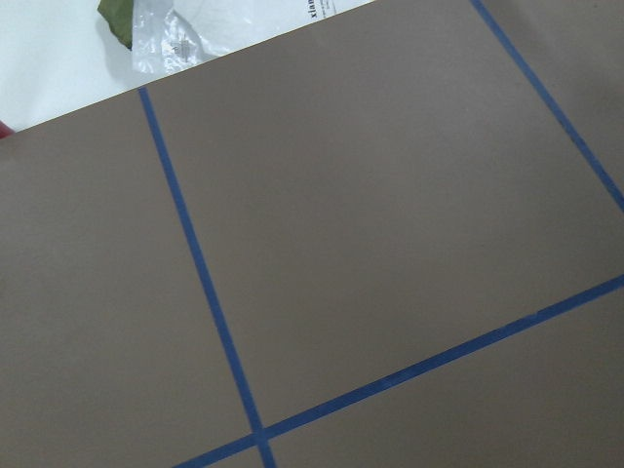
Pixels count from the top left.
Prompt: Camera-to-point at (175,324) range?
Response: Looks like 42.3 cm.

Prompt: How far back from the lens is the point at (157,292)?
Response: Looks like 43.4 cm.

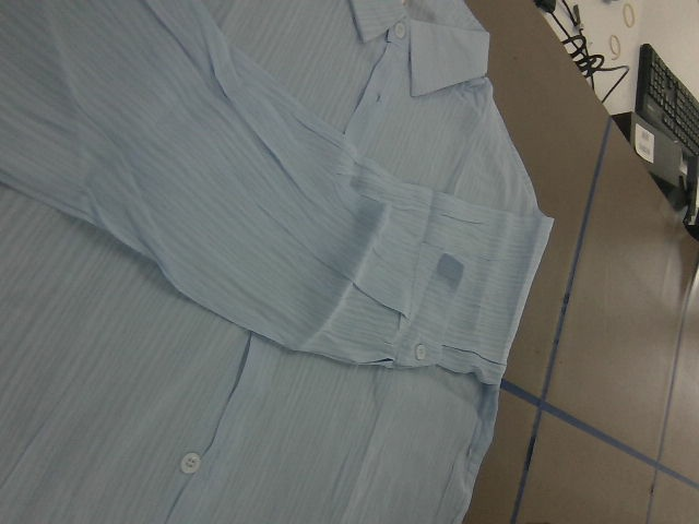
Prompt: Camera-to-point at (253,371) range?
Response: Looks like 34.2 cm.

Prompt: How far back from the lens is the point at (593,302)?
Response: Looks like 67.0 cm.

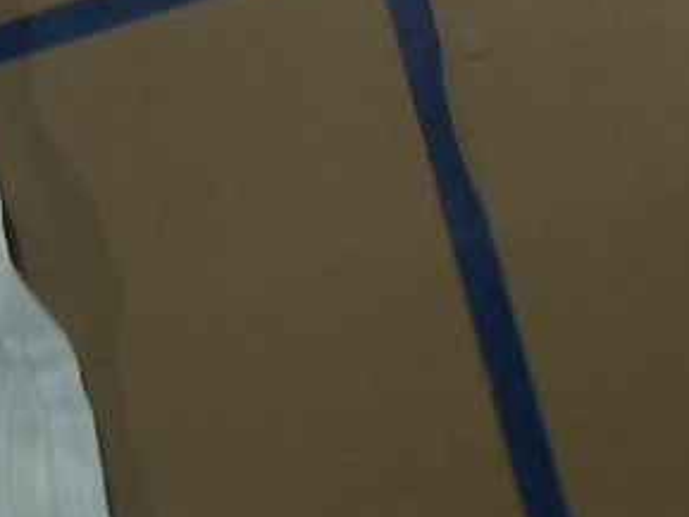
Prompt: Camera-to-point at (578,277) range?
Response: Looks like 24.8 cm.

Prompt: How far back from the lens is the point at (342,106)?
Response: Looks like 26.0 cm.

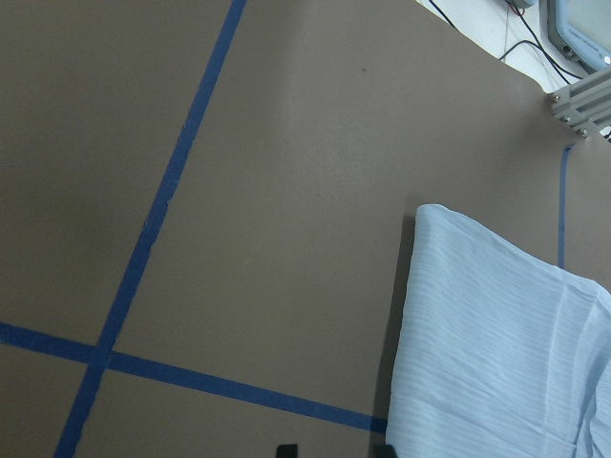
Prompt: Camera-to-point at (38,92) range?
Response: Looks like 26.3 cm.

Prompt: How far back from the lens is the point at (576,98)?
Response: Looks like 49.2 cm.

